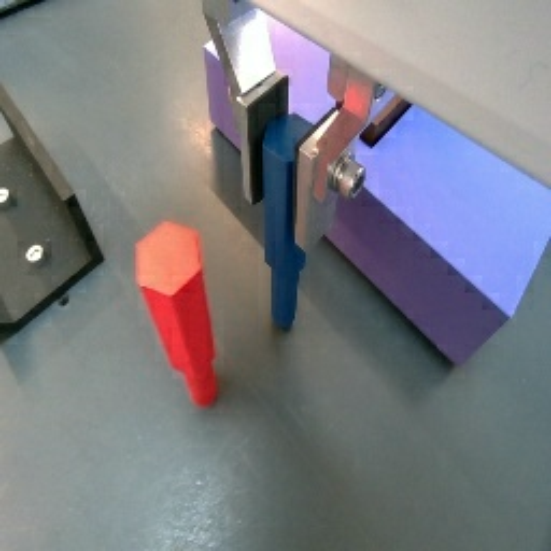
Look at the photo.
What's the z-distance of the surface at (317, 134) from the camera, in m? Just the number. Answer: 0.115
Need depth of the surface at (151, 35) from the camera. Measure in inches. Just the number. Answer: 13.2
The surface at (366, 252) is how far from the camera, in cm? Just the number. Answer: 21.1
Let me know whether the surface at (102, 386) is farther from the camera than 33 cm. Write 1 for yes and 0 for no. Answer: 0
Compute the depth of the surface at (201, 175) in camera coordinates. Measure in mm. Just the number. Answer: 260
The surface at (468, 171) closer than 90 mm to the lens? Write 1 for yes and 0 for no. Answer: 0
